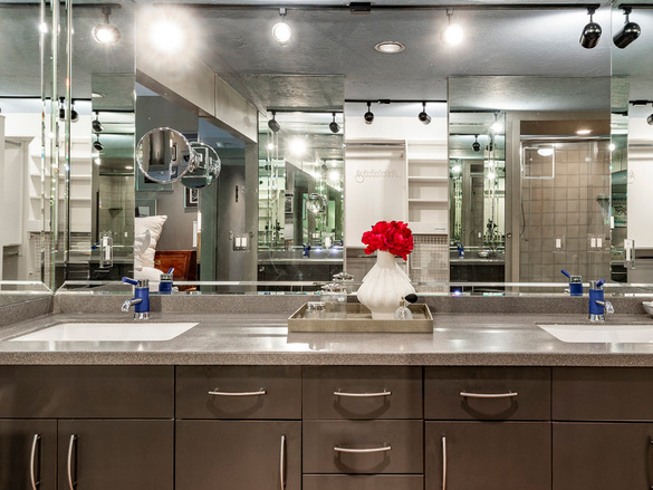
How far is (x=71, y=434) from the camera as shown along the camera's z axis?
1722 mm

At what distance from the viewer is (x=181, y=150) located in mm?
2482

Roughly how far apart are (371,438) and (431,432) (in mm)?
182

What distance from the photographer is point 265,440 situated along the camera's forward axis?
1674 mm

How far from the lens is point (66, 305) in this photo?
2.48m

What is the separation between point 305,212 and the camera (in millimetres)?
2435

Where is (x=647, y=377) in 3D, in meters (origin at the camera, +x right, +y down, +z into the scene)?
(0.97, 0.40, 1.58)

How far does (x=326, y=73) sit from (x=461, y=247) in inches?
38.8

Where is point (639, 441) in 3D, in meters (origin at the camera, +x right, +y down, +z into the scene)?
(0.94, 0.59, 1.58)

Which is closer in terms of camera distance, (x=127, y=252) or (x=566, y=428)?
(x=566, y=428)

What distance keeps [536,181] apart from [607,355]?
3.26 ft

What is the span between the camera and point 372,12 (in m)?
2.40

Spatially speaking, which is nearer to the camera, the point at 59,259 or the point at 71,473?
the point at 71,473

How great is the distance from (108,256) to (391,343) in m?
1.41

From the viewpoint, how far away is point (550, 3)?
2.31 metres

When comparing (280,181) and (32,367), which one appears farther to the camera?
(280,181)

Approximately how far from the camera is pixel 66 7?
2.46 m

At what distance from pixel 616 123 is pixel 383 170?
3.42 ft

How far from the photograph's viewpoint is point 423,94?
2.42 metres

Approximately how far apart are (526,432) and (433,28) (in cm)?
173

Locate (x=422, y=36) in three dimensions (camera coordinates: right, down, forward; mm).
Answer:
(436, -940, 2410)
